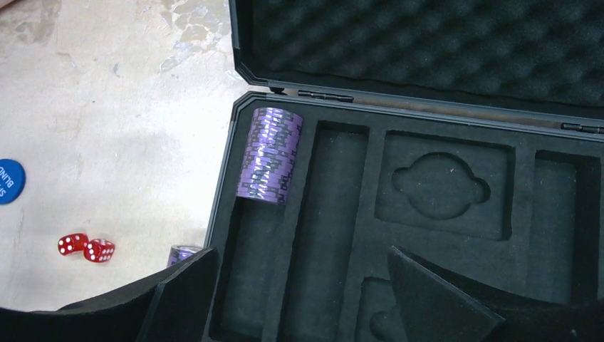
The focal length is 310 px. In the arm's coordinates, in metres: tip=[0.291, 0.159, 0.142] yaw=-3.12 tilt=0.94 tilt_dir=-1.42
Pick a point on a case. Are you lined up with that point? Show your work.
Case: pixel (433, 179)
Where the gripper would land if lowered vertically: (323, 245)
Gap right in the picture ≈ 0.086 m
Gap up in the picture ≈ 0.049 m
Picture right, in the arm's axes = (cos(yaw), sin(yaw)) = (cos(-3.12), sin(-3.12)) = (-1.000, -0.022)
Picture up, in the arm's axes = (-sin(yaw), cos(yaw)) = (0.022, -1.000)
Move = gap right × picture right + gap up × picture up = 0.086 × (-1.000, -0.022) + 0.049 × (0.022, -1.000) = (-0.085, -0.051) m
Goal = tip + move = (0.291, 0.159) + (-0.085, -0.051) = (0.206, 0.108) m
Length of the move = √((-0.085)² + (-0.051)²) = 0.099 m
Lined up (within 0.02 m)? 0.099 ≥ 0.02, so no
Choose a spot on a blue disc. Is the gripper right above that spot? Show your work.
Blue disc: pixel (11, 169)
Where the gripper would land if lowered vertically: (323, 245)
Gap right in the picture ≈ -0.334 m
Gap up in the picture ≈ 0.077 m
Picture right, in the arm's axes = (cos(yaw), sin(yaw)) = (cos(-3.12), sin(-3.12)) = (-1.000, -0.022)
Picture up, in the arm's axes = (-sin(yaw), cos(yaw)) = (0.022, -1.000)
Move = gap right × picture right + gap up × picture up = -0.334 × (-1.000, -0.022) + 0.077 × (0.022, -1.000) = (0.336, -0.070) m
Goal = tip + move = (0.291, 0.159) + (0.336, -0.070) = (0.627, 0.089) m
Length of the move = √(0.336² + (-0.070)²) = 0.343 m
Lined up (within 0.02 m)? 0.343 ≥ 0.02, so no
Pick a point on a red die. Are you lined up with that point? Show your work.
Red die: pixel (99, 249)
Where the gripper would land if lowered vertically: (323, 245)
Gap right in the picture ≈ -0.210 m
Gap up in the picture ≈ -0.004 m
Picture right, in the arm's axes = (cos(yaw), sin(yaw)) = (cos(-3.12), sin(-3.12)) = (-1.000, -0.022)
Picture up, in the arm's axes = (-sin(yaw), cos(yaw)) = (0.022, -1.000)
Move = gap right × picture right + gap up × picture up = -0.210 × (-1.000, -0.022) + (-0.004) × (0.022, -1.000) = (0.210, 0.009) m
Goal = tip + move = (0.291, 0.159) + (0.210, 0.009) = (0.501, 0.168) m
Length of the move = √(0.210² + 0.009²) = 0.210 m
Lined up (within 0.02 m)? 0.210 ≥ 0.02, so no
